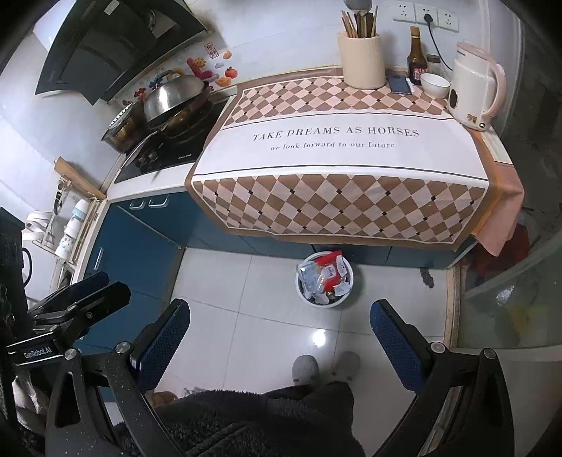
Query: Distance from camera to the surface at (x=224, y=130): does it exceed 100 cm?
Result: no
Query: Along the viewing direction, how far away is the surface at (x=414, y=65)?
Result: 49.0 cm
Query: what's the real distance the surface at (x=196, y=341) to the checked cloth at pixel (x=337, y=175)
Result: 117.4 cm
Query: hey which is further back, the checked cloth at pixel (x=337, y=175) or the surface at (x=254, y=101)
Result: the surface at (x=254, y=101)
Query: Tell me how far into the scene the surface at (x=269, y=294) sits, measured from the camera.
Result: 111.4 cm
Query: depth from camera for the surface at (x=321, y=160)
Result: 50.6 cm
